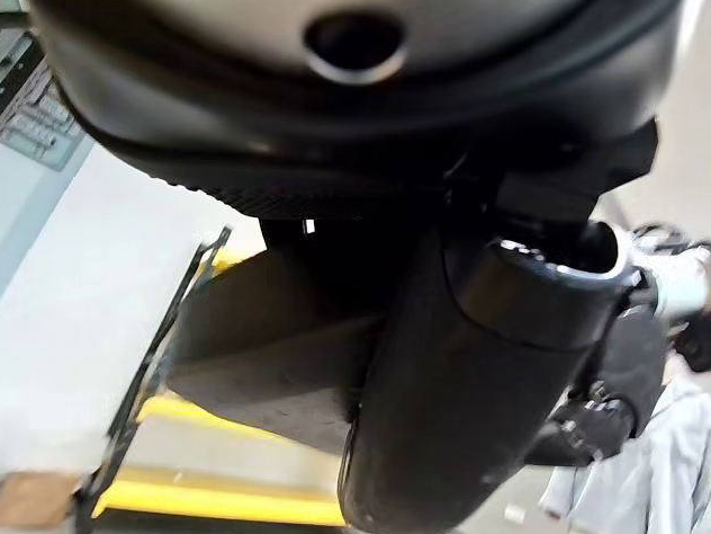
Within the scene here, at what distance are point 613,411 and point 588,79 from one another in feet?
0.661

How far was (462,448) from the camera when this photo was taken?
3.39 inches

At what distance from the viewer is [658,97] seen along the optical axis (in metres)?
0.054

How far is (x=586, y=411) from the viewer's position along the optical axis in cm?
18.6

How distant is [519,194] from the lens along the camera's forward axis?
0.061 meters

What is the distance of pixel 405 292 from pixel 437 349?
0.046 feet

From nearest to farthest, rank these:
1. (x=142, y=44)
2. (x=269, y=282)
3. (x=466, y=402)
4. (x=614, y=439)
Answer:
(x=142, y=44)
(x=466, y=402)
(x=269, y=282)
(x=614, y=439)

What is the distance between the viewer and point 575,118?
0.054 metres

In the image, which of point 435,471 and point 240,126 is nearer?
point 240,126

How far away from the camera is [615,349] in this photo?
0.607 feet

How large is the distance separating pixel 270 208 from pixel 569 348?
69mm

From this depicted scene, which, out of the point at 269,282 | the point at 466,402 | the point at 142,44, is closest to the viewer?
the point at 142,44

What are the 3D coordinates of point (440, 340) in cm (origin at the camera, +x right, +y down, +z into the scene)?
(1.8, 1.6, 7.1)

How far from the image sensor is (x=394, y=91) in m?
0.053

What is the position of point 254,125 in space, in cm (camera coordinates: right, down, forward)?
(-1.6, -2.2, 5.6)

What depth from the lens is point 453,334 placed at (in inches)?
2.69

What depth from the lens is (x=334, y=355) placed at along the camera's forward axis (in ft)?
0.312

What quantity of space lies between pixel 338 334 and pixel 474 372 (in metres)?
0.035

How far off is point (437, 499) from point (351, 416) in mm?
36

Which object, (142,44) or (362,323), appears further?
(362,323)

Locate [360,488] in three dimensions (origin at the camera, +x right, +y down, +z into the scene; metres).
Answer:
(0.002, 0.075, 0.113)
